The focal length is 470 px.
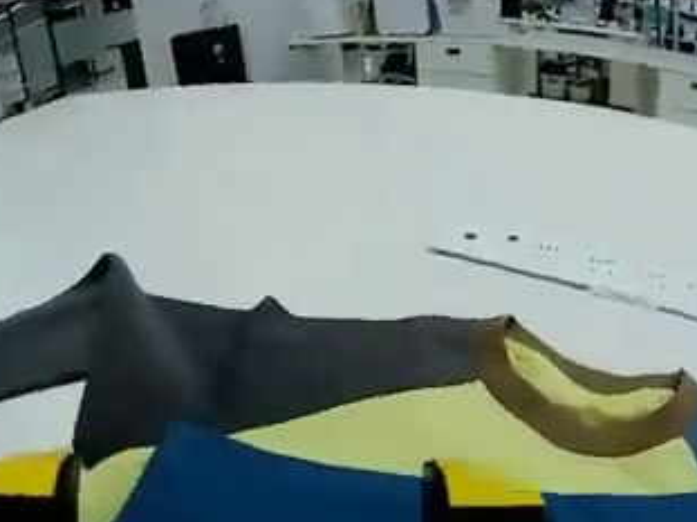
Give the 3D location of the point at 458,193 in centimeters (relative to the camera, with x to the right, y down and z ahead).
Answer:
(10.6, -6.2, 43.9)

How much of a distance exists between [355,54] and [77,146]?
224.1 cm

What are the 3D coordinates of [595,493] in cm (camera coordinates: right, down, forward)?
(10.8, 9.5, 16.2)

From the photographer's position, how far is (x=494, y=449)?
19.0 centimetres

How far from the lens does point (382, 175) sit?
48.7 centimetres

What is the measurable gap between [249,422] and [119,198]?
36.8 cm

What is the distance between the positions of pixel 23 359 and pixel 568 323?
1.103 ft

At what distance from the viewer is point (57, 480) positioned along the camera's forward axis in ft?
0.254

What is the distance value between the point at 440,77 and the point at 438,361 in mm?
2057

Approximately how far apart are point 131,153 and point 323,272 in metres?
0.464

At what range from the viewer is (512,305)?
288 mm

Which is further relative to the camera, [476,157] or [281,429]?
[476,157]

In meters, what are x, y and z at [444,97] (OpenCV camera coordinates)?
(0.185, -0.291, 0.815)

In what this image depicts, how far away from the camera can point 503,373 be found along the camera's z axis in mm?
230

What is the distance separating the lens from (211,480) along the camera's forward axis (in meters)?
0.175

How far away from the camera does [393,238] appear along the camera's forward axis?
14.54 inches

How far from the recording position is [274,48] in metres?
2.590

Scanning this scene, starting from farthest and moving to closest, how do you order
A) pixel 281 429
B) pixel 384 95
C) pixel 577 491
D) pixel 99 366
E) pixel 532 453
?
pixel 384 95, pixel 99 366, pixel 281 429, pixel 532 453, pixel 577 491

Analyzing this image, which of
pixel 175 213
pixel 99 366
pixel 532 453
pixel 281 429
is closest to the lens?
pixel 532 453

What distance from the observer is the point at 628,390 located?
0.208 metres

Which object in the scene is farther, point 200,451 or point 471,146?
point 471,146

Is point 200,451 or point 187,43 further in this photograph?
point 187,43

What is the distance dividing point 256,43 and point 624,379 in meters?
2.728
